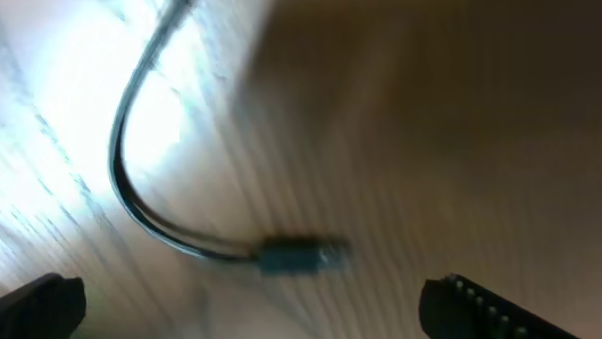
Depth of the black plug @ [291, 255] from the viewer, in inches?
Roughly 6.9 inches.

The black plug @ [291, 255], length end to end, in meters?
0.043 meters, roughly.

